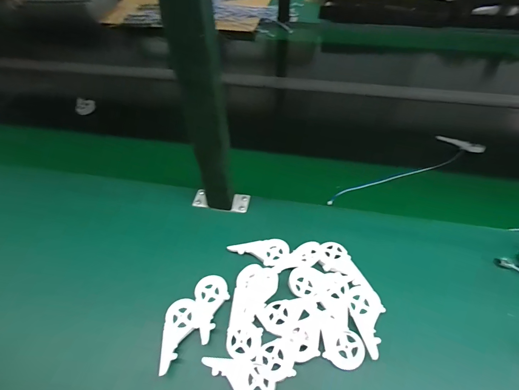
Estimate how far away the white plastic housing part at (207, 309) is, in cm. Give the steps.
Edges: (202, 278), (208, 342)
Real size: about 9.2 cm
Size in the image = sqrt((208 - 202)^2 + (342 - 278)^2) = 64 px
Focal length: about 290 px
Distance from the camera = focal length * real size / size in the image = 290 * 9.2 / 64 = 41.7 cm
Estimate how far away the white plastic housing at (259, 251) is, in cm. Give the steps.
Edges: (228, 251), (288, 244)
Real size: about 9.8 cm
Size in the image = sqrt((288 - 228)^2 + (251 - 244)^2) = 60 px
Distance from the camera = focal length * real size / size in the image = 290 * 9.8 / 60 = 47.4 cm
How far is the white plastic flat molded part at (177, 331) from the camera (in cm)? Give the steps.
Edges: (176, 300), (165, 374)
Real size: about 10.1 cm
Size in the image = sqrt((176 - 165)^2 + (374 - 300)^2) = 75 px
Distance from the camera = focal length * real size / size in the image = 290 * 10.1 / 75 = 39.1 cm
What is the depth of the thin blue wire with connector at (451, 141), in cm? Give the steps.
Edges: (327, 201), (485, 146)
Real size: about 34.4 cm
Size in the image = sqrt((485 - 327)^2 + (201 - 146)^2) = 167 px
Distance from the camera = focal length * real size / size in the image = 290 * 34.4 / 167 = 59.7 cm
